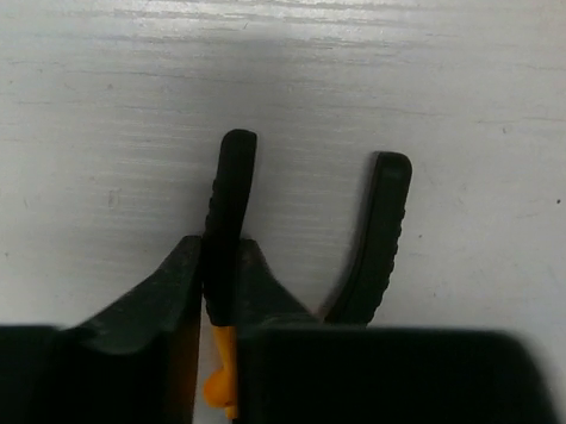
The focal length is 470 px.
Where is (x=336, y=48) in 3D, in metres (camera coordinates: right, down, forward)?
(0.015, -0.046, 0.133)

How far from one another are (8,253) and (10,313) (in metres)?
0.023

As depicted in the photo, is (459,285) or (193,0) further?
(459,285)

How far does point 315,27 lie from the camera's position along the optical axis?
130 millimetres

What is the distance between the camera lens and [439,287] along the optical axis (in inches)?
6.32

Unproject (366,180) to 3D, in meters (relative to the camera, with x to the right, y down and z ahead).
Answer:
(0.025, -0.010, 0.146)

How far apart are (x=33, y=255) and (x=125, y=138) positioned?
0.169 ft

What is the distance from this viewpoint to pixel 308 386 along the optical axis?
3.3 centimetres

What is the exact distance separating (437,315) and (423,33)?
0.298ft

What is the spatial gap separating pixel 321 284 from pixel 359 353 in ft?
0.406

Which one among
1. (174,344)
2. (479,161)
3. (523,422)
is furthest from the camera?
(479,161)

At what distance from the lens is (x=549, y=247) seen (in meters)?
0.158

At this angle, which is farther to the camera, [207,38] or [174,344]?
[207,38]

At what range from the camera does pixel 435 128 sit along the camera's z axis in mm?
142

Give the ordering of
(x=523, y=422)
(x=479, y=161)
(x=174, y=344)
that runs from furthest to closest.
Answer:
(x=479, y=161), (x=174, y=344), (x=523, y=422)

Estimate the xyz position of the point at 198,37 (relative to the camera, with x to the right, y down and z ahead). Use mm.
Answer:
(-24, -49, 129)

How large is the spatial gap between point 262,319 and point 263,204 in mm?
66

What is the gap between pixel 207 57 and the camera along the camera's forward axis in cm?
13.1

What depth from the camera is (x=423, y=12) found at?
5.16 inches

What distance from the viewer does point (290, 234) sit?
0.150 meters

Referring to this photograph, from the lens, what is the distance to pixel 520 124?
0.471 ft

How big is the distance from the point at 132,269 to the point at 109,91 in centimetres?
5.8

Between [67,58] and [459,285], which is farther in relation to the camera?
[459,285]
